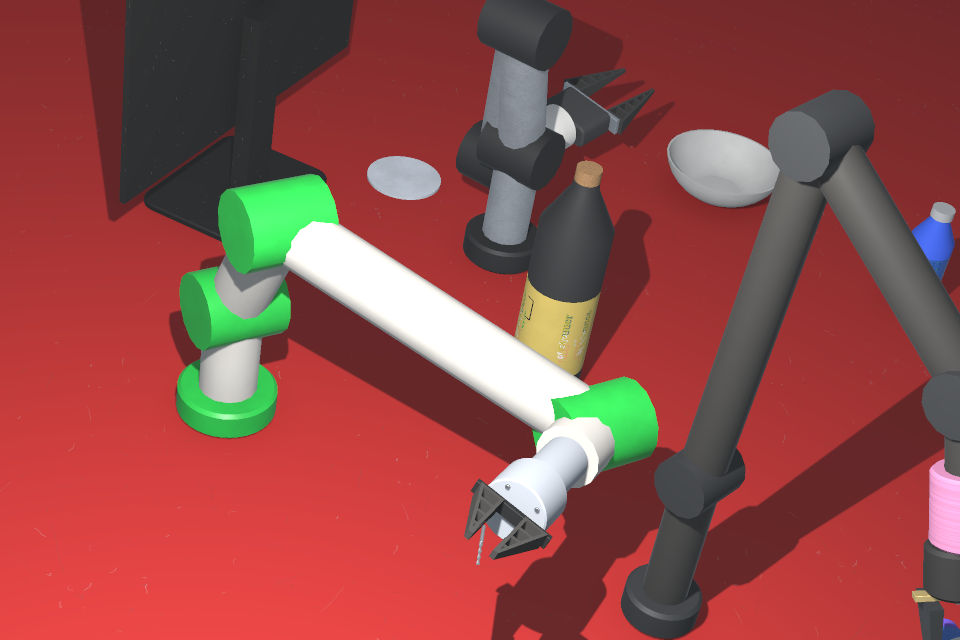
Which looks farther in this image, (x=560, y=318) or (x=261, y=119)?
(x=261, y=119)

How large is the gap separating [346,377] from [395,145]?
53.5 centimetres

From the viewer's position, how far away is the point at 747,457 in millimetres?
2090

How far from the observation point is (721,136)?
8.511ft

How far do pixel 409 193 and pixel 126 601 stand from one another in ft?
2.760

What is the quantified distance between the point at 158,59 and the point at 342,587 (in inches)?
25.99

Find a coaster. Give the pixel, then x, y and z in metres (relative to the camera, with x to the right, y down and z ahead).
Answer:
(403, 178), at (-0.107, -0.197, 2.449)

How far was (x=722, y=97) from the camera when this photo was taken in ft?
9.133

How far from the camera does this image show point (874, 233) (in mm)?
1484

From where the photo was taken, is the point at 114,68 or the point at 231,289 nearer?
the point at 231,289

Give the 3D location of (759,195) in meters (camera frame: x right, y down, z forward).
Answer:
(0.394, -0.175, 2.475)

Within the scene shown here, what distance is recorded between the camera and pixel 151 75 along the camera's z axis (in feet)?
6.690

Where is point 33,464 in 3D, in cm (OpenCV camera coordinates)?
(-48.3, 15.6, 189.8)

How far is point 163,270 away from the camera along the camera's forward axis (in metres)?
2.206

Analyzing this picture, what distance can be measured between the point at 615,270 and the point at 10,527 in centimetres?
90.3

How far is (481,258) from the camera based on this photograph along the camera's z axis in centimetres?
230.1

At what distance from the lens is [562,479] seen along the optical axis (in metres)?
1.644

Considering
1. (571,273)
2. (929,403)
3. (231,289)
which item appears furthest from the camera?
(571,273)

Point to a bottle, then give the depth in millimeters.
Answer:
[567, 271], 1991 millimeters
